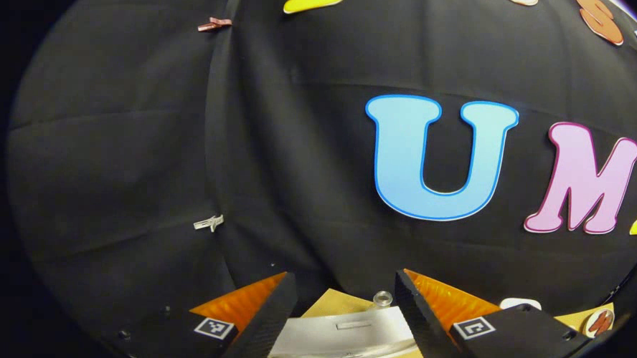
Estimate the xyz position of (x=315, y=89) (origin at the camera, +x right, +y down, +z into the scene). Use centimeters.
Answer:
(-1.0, -24.8, 51.9)

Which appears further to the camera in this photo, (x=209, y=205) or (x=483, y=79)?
(x=209, y=205)

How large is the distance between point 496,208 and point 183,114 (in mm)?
855

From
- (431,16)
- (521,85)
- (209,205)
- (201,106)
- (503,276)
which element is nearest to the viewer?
(521,85)

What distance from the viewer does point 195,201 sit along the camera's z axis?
0.64 meters

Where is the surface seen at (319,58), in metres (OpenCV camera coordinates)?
(-0.005, -0.333, 0.489)

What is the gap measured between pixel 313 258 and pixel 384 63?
62.7 centimetres

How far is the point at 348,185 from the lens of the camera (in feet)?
1.79

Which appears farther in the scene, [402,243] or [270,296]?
[402,243]

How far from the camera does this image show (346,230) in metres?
0.57

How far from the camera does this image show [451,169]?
0.42 meters

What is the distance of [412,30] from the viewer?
14.34 inches

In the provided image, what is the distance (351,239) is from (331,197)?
13.7 cm

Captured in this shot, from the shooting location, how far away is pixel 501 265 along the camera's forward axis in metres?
0.40

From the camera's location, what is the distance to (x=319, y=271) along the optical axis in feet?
2.17

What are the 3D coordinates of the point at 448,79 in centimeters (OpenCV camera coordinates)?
(25.8, -23.0, 36.8)

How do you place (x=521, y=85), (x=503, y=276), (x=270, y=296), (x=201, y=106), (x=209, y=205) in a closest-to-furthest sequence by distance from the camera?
(x=270, y=296) < (x=521, y=85) < (x=503, y=276) < (x=201, y=106) < (x=209, y=205)

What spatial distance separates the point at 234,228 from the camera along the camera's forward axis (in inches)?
28.51

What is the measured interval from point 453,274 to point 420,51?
0.61 m

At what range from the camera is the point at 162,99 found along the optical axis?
49.6 centimetres

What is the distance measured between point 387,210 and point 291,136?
12.26 inches

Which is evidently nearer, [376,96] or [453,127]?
[453,127]

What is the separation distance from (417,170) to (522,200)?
26.3cm
